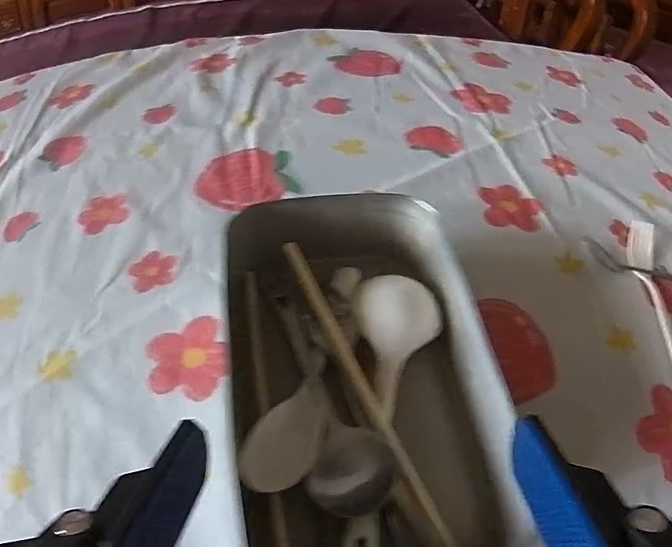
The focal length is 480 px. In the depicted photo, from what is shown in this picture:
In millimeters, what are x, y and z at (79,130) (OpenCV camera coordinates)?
(-258, -145, 418)

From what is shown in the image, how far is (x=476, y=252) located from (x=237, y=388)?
0.192 meters

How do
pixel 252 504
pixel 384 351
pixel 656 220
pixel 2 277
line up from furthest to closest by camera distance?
1. pixel 656 220
2. pixel 2 277
3. pixel 384 351
4. pixel 252 504

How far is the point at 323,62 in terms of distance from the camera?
0.514 metres

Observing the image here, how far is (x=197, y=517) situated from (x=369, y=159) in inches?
11.80

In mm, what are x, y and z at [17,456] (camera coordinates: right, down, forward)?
(-184, 101, 215)

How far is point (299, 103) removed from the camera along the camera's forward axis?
1.474 feet

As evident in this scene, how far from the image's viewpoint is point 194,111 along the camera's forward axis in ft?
1.429

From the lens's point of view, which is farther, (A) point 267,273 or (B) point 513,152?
(B) point 513,152

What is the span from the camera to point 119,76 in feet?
1.606

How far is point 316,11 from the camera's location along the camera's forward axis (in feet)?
3.034

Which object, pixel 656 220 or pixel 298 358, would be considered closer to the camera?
pixel 298 358

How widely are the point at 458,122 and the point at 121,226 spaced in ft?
1.047

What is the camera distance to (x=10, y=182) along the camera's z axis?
14.43 inches

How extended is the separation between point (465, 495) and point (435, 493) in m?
0.016

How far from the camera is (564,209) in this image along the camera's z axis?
369 millimetres

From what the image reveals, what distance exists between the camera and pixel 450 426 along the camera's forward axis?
24.5cm

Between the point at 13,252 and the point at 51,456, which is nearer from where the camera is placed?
the point at 51,456

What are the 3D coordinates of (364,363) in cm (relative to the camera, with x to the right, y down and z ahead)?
(1.5, 4.7, 25.1)

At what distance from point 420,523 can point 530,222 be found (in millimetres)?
245

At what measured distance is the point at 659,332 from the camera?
0.291 meters

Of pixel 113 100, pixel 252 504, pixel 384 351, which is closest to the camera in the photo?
pixel 252 504

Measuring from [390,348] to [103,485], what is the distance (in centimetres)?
17.1
